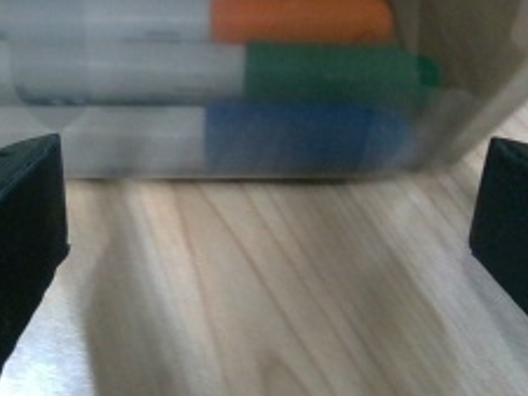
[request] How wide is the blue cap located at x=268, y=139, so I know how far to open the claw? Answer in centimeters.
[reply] 1.7 centimeters.
